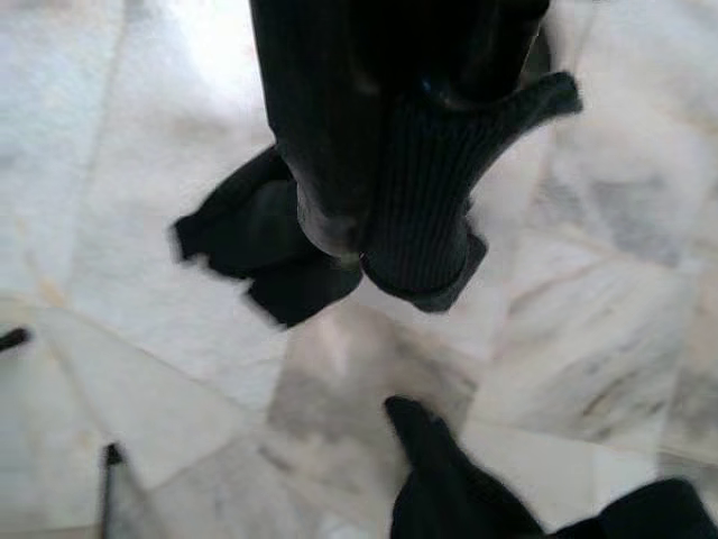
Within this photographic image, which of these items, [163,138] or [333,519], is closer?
[163,138]

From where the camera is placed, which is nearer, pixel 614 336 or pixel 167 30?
pixel 167 30

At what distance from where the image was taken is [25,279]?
24.64 inches

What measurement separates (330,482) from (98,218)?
0.527 meters

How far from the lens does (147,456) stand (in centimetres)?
69.3

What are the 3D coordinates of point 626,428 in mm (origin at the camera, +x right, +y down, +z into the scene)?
(452, 252, 750)

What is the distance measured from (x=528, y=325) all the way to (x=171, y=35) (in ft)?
2.114

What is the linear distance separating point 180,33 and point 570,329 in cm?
69.7

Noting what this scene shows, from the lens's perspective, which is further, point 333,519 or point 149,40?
point 333,519

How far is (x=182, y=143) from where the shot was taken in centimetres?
60.5

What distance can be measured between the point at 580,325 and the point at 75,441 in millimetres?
798

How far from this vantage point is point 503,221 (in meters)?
0.653

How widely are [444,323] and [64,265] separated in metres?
0.549

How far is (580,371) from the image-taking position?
2.353 feet

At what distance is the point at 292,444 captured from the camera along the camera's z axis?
0.704 metres

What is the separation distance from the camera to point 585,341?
70.6cm

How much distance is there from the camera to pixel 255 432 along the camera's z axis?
2.280ft

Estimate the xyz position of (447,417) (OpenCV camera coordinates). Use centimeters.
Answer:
(14.2, 22.0, 71.2)

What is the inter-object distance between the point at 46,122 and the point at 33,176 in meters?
0.074

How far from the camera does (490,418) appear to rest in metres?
0.722

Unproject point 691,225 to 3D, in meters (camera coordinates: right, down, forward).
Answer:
(0.506, -0.080, 0.676)
